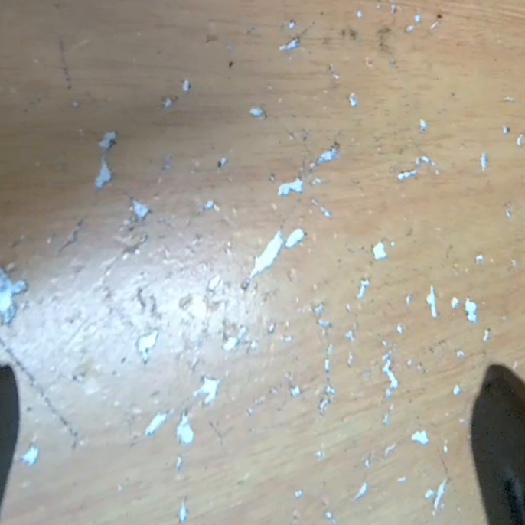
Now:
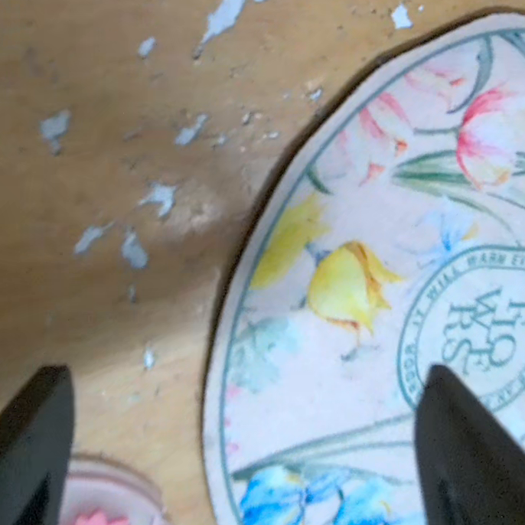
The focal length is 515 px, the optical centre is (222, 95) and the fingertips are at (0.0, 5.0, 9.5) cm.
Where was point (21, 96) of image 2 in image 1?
[128, 322]
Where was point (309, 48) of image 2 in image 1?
[318, 276]
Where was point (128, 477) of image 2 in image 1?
out of view
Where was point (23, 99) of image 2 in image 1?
[129, 324]
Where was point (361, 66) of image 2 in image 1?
[350, 286]
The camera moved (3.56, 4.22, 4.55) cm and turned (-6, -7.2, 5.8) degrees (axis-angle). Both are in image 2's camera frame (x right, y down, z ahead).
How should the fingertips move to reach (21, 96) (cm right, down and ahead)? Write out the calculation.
In image 1: (128, 322)
Lens distortion: small
Without the rotation = (128, 322) rotated by (6, 7.2, -5.8) degrees = (215, 263)
Disparity in x = 215 − 21 = 194 px
Pixels from centre = 215 − 222 = -7 px
Depth = (focal length × move right − pixels from centre × move ahead) / disparity = (515 × 3.56 − (-7) × 4.55) / 194 = (1833.4 − (-31.85)) / 194 = 1865.25 / 194 = 9.6 cm
Right of the camera = (x − centre x) × depth / focal length = (21 − 222) × 9.6 / 515 = -3.7 cm
Down from the camera = (y − centre y) × depth / focal length = (96 − 95) × 9.6 / 515 = 0.0 cm
Offset = (right, down, depth) − fingertips = (-3.7, 0.0, 9.6) − (0.0, 5.0, 9.5) = (-3.7, -5.0, 0.1) cm
Between the fingers? no
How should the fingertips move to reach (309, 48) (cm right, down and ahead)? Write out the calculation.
In image 1: (318, 276)
Lens distortion: small, but non-square pixels can throw off triangulation
Depth by eye ≈ 11.6 cm
Right of the camera = (x − centre x) × depth / focal length = (309 − 222) × 11.6 / 515 = 2.0 cm
Down from the camera = (y − centre y) × depth / focal length = (48 − 95) × 11.6 / 515 = -1.1 cm
Offset = (right, down, depth) − fingertips = (2.0, -1.1, 11.6) − (0.0, 5.0, 9.5) = (2.0, -6.1, 2.1) cm
Between the fingers? no
